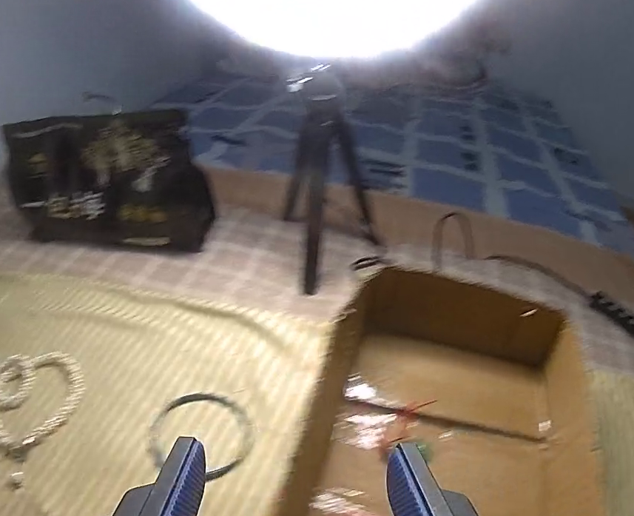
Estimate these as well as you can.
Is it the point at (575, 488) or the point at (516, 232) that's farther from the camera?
point at (516, 232)
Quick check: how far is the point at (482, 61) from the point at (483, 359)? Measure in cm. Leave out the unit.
87.9
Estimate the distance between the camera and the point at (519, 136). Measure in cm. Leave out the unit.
93.0
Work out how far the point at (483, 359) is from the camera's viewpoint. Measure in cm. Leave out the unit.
34.8
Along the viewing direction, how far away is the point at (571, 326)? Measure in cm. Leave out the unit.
30.4
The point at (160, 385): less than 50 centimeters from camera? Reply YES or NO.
YES
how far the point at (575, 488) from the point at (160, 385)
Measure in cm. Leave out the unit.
29.7
